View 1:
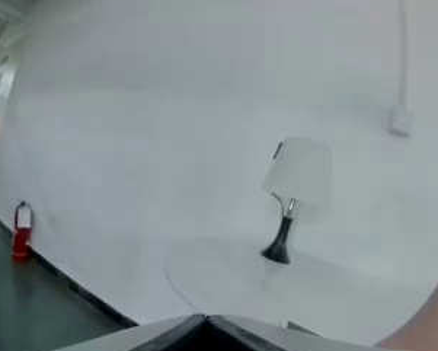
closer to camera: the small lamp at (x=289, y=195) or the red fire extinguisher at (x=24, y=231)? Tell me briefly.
Closer: the small lamp
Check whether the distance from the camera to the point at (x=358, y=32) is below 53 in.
Yes
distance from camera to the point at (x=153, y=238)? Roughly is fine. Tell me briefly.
About 39 in from the camera.
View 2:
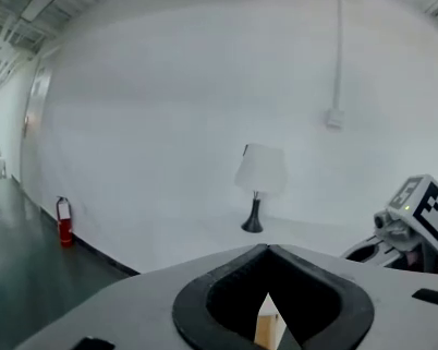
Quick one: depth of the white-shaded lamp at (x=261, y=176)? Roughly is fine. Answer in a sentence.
It's about 23 in away.
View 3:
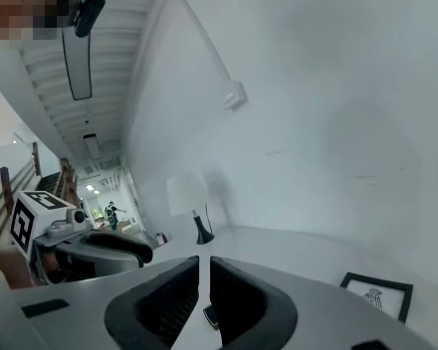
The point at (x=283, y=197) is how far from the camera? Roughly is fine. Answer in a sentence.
The depth is 22 in.
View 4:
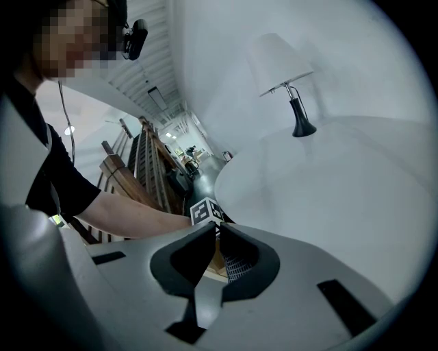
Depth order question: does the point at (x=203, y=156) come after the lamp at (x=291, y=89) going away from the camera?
Yes
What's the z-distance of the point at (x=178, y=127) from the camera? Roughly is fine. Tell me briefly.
About 147 in.
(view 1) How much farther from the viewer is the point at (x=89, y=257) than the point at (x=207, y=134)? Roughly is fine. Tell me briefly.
About 6 in.
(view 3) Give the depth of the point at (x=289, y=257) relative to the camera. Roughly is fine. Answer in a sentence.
That's 16 in.
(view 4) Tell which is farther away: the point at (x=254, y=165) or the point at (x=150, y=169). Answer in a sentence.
The farther one is the point at (x=150, y=169).
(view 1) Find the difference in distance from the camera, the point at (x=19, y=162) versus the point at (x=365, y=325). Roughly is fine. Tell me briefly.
Around 45 in, I think.
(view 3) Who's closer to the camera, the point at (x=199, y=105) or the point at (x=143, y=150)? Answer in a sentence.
It's the point at (x=199, y=105).
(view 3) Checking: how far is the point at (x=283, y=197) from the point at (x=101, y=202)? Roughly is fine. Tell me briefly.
Looks like 177 in.
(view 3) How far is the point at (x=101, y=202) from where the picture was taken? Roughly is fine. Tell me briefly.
About 132 in from the camera.
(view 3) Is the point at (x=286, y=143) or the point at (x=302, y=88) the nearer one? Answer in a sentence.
The point at (x=302, y=88) sits closer.
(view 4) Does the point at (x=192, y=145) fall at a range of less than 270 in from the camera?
Yes
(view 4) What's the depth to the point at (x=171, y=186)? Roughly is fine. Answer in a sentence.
It's 80 in away.
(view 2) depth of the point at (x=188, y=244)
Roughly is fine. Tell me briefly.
Maybe 22 in.
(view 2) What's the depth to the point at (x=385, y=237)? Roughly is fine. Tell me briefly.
Roughly 6 in.
